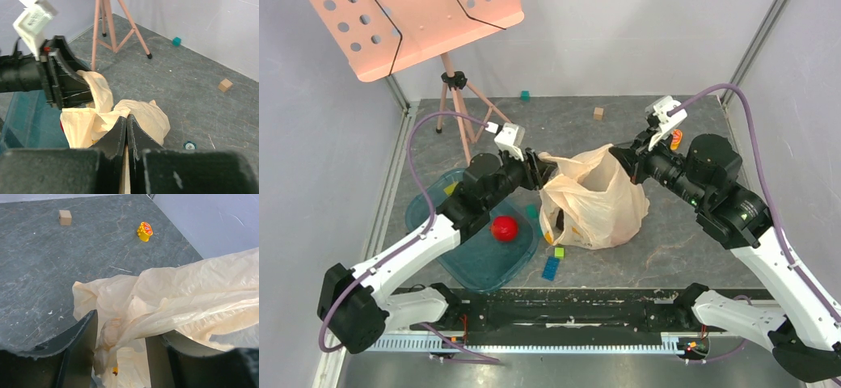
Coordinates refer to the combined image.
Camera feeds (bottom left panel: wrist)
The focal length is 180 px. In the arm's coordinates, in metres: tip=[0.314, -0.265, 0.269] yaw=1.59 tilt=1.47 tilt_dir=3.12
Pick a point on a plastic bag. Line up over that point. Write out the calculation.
Plastic bag: pixel (175, 291)
Where the gripper would land: (78, 367)
Offset right in the picture ≈ 0.053 m
Offset up in the picture ≈ 0.027 m
Picture right, in the arm's axes = (cos(yaw), sin(yaw)) = (cos(1.59), sin(1.59)) = (-0.019, 1.000)
Picture up, in the arm's axes = (-sin(yaw), cos(yaw)) = (-1.000, -0.019)
Move = offset right × picture right + offset up × picture up = 0.053 × (-0.019, 1.000) + 0.027 × (-1.000, -0.019) = (-0.028, 0.052) m
Target = tip + move = (0.314, -0.265) + (-0.028, 0.052) = (0.286, -0.213) m
Distance to move = √((-0.028)² + 0.052²) = 0.059 m
Already lined up (within 0.02 m)? 0.059 ≥ 0.02, so no
